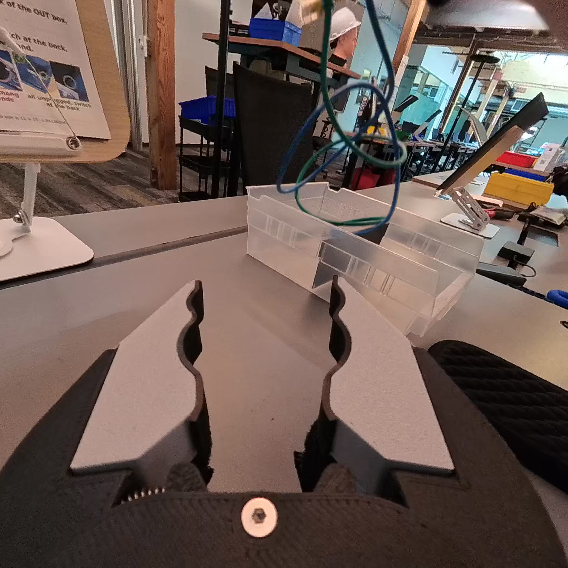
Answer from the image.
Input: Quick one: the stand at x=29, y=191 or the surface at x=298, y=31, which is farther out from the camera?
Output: the surface at x=298, y=31
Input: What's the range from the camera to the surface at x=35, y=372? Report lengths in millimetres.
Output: roughly 223 mm
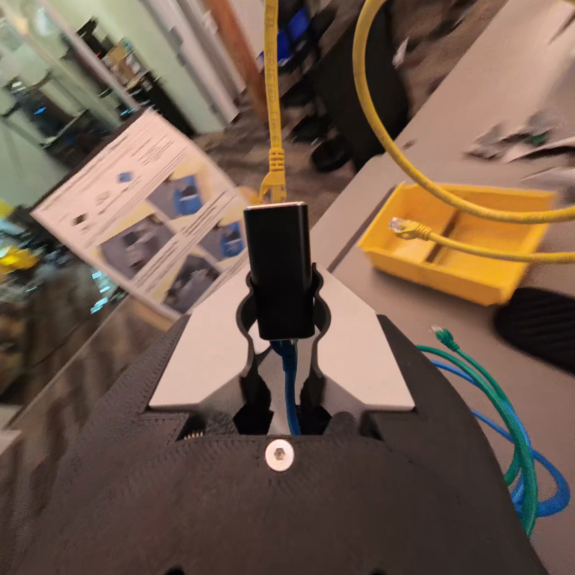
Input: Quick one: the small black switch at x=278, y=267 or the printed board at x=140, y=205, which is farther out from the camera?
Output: the printed board
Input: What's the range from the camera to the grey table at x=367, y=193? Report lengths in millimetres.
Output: roughly 797 mm
